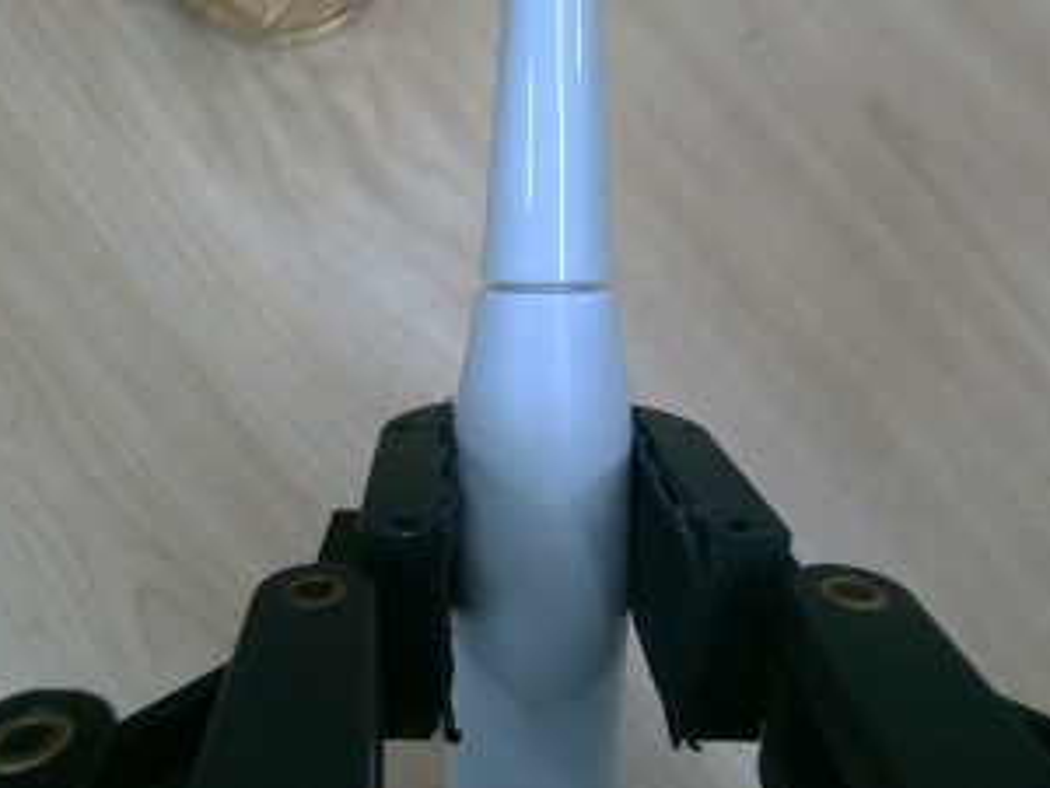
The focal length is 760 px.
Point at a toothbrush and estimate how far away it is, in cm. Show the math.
Location: (540, 394)
Opposite edges: (456, 418), (627, 422)
Size in the image = √((627 − 456)² + (422 − 418)²) = 171 px
Real size ≈ 2.1 cm
Depth = focal length × real size ÷ size in the image = 760 × 2.1 ÷ 171 = 9.3 cm
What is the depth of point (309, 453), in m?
0.189
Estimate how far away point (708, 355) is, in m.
0.190
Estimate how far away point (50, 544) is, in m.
0.187
